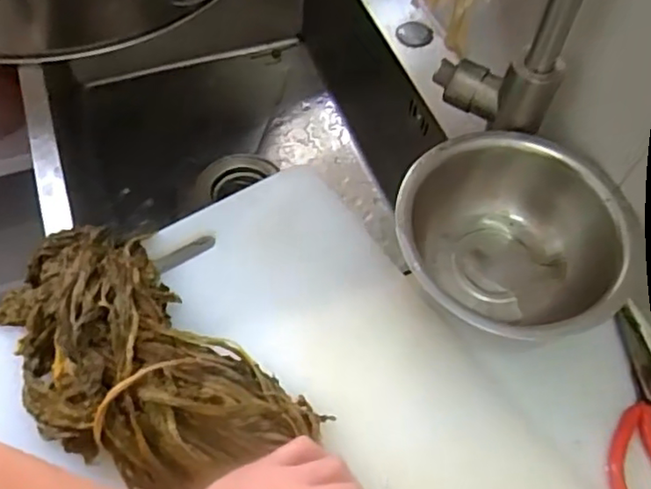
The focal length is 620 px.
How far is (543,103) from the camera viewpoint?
486mm

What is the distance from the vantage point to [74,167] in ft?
2.51

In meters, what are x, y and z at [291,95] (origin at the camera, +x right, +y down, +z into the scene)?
(-0.046, -0.200, 0.838)

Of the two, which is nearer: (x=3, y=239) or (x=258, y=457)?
(x=258, y=457)

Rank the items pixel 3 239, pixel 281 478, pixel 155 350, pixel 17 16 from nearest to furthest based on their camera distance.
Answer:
pixel 281 478, pixel 155 350, pixel 17 16, pixel 3 239

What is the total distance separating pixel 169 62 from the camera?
33.47 inches

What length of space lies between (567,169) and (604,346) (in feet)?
0.45

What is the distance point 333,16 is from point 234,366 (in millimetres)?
516

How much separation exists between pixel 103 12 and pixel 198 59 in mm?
260

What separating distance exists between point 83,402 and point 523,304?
334 millimetres

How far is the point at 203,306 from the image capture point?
0.48 metres

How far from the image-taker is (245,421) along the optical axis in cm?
39.4

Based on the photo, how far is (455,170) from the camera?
1.651ft

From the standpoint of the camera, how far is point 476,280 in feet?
1.66

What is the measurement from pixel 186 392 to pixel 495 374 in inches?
9.01

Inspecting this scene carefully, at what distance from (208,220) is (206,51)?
416 mm

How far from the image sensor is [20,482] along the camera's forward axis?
11.88 inches

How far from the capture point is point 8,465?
0.30 meters

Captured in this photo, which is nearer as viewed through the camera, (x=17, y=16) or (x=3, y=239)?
(x=17, y=16)

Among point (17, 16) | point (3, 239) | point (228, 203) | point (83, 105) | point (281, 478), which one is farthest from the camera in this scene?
point (3, 239)

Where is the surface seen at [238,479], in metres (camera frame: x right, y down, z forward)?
(-0.052, 0.142, 0.375)

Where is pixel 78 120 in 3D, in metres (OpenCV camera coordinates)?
(-0.317, -0.160, 0.800)

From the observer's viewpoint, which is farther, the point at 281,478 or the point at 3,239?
the point at 3,239
